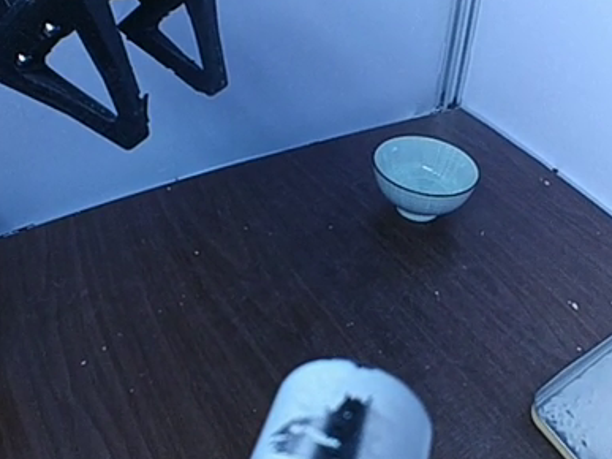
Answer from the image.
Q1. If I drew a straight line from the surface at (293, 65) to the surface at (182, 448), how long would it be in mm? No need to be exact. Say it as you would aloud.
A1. four hundred seventy-three millimetres

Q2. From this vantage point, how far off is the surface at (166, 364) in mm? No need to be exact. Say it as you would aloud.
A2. four hundred eleven millimetres

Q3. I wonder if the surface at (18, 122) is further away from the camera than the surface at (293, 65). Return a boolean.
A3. false

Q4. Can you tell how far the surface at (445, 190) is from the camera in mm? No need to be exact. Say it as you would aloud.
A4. five hundred fifty-six millimetres

